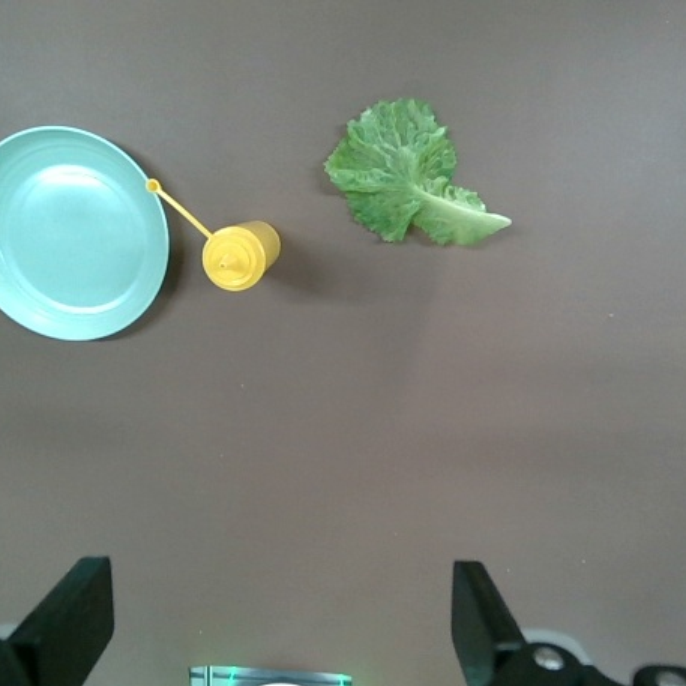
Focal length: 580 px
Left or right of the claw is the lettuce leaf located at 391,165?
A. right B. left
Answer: A. right
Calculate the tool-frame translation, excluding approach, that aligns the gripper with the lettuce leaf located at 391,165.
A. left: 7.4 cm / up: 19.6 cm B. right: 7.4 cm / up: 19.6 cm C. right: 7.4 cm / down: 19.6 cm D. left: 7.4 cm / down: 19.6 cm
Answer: B. right: 7.4 cm / up: 19.6 cm
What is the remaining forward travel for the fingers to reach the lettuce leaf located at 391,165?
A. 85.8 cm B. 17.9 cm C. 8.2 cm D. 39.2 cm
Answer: D. 39.2 cm
